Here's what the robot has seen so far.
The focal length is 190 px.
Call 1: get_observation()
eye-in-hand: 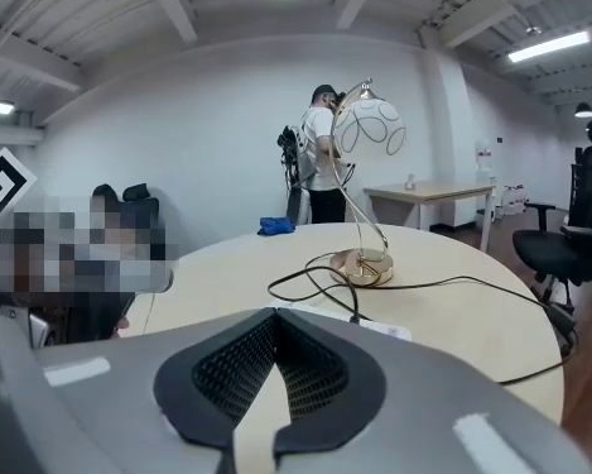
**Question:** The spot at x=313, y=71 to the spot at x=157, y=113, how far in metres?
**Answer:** About 1.7 meters.

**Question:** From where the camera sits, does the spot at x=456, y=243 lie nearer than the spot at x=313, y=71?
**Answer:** Yes.

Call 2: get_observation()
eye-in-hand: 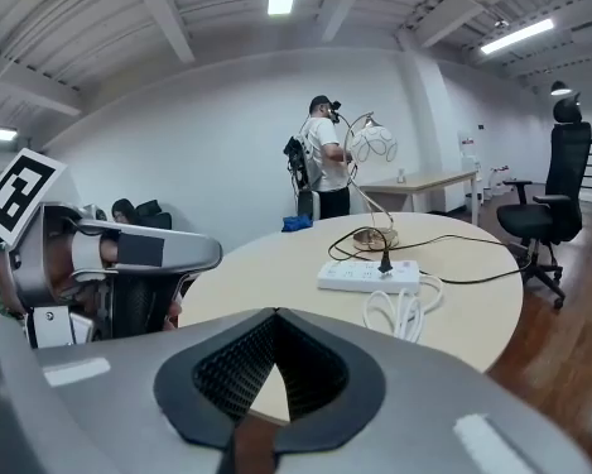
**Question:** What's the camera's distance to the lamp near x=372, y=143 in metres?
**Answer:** About 0.4 meters.

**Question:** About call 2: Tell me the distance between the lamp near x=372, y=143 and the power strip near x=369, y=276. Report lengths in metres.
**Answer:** About 0.3 meters.

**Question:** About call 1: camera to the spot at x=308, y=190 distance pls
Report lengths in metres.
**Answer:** About 1.3 meters.

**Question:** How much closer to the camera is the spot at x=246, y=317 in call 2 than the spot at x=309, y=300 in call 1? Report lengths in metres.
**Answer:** 0.3 meters.

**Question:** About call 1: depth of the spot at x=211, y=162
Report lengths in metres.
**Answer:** About 1.7 meters.

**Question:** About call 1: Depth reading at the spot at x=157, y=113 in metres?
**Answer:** About 1.5 meters.

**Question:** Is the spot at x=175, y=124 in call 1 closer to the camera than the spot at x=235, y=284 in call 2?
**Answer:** No.

